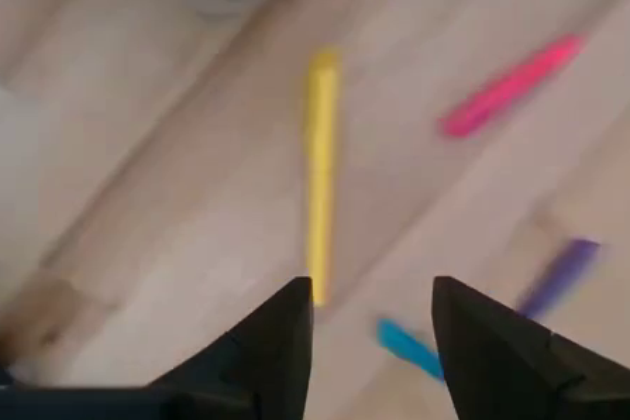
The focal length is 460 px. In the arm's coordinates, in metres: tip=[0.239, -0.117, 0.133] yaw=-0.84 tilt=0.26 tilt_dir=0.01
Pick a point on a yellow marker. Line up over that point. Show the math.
Yellow marker: pixel (320, 175)
Spot straight below the gripper: (309, 217)
Offset right in the image ~ 0.006 m
Offset up in the image ~ 0.023 m
Image right, in the arm's axes = (cos(yaw), sin(yaw)) = (cos(-0.84), sin(-0.84)) = (0.667, -0.745)
Image up, in the arm's axes = (-sin(yaw), cos(yaw)) = (0.745, 0.667)
Move = offset right * image right + offset up * image up = 0.006 * (0.667, -0.745) + 0.023 * (0.745, 0.667) = (0.021, 0.011) m
Goal = tip + move = (0.239, -0.117) + (0.021, 0.011) = (0.260, -0.106) m
Distance to move = sqrt(0.021**2 + 0.011**2) = 0.024 m
Lined up before moving (within 0.02 m)? 0.024 >= 0.02, so no
